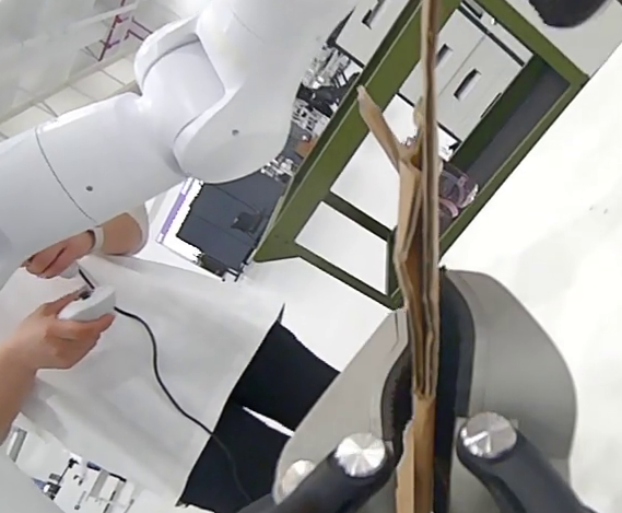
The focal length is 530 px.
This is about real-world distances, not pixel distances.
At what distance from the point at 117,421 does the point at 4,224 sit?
408 millimetres

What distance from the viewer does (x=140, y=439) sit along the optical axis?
0.821 meters

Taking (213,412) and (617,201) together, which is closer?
(617,201)

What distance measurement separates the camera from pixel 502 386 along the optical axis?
9.0cm

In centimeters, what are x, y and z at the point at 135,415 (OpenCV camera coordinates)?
(-25.4, 23.1, 82.1)

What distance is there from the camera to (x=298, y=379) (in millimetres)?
908

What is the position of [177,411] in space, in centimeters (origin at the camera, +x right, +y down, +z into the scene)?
(-19.7, 23.1, 83.1)

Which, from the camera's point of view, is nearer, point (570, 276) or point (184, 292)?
point (570, 276)

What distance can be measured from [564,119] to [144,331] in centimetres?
68.1

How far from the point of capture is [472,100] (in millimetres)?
1605

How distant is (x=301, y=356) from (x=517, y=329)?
33.41 inches

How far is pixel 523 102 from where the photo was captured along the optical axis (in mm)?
1314

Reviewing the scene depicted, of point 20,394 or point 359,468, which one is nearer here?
point 359,468

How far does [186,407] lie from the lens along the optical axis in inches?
32.94

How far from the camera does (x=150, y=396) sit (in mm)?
830

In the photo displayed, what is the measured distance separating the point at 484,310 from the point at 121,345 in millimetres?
824

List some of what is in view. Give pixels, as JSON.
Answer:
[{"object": "thin cardboard", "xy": [427, 25]}]

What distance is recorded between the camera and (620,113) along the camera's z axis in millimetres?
472
